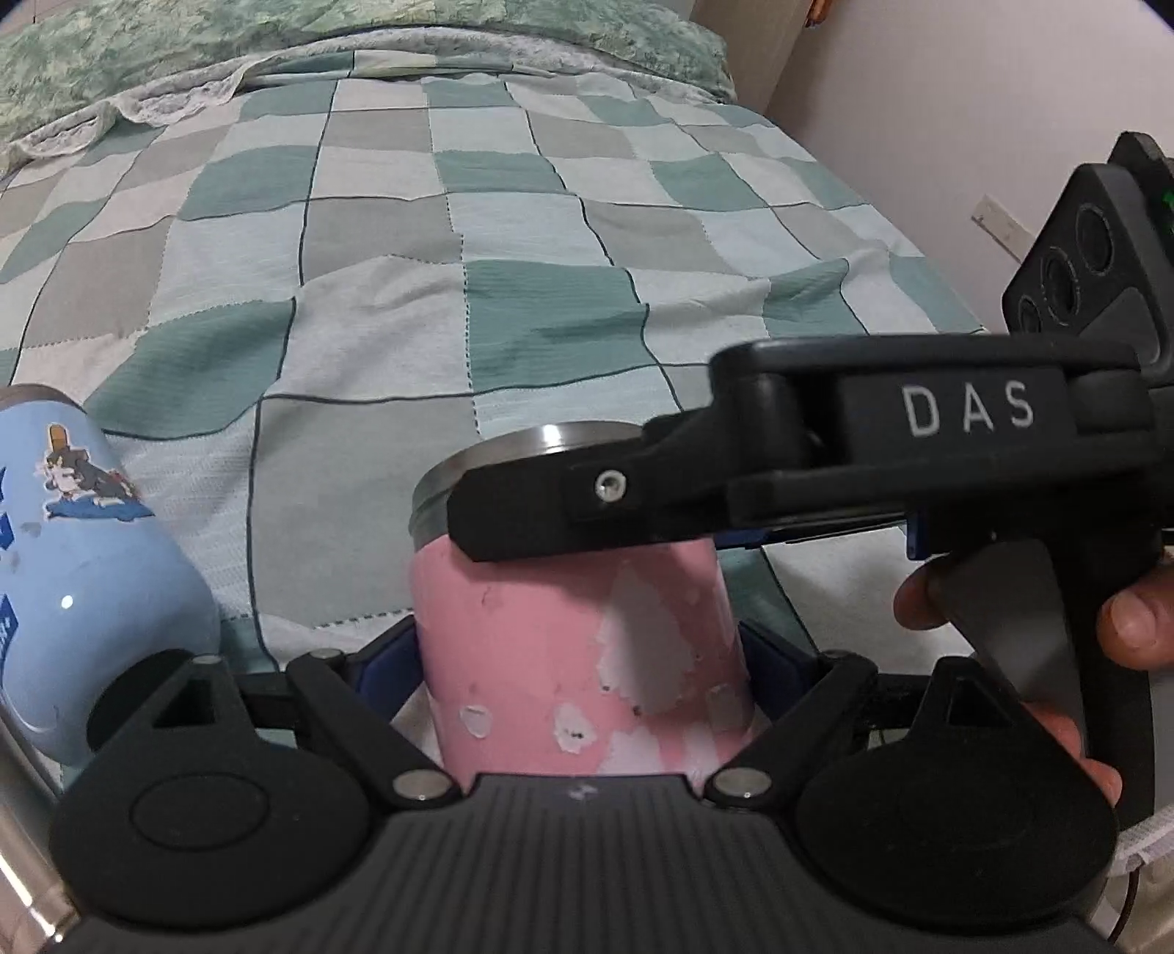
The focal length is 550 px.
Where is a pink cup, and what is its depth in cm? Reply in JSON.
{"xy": [564, 645], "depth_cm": 9.9}
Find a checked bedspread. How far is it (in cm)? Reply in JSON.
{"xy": [514, 294], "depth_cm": 28.5}
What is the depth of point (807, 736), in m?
0.070
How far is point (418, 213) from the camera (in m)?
0.314
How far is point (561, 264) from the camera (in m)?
0.312
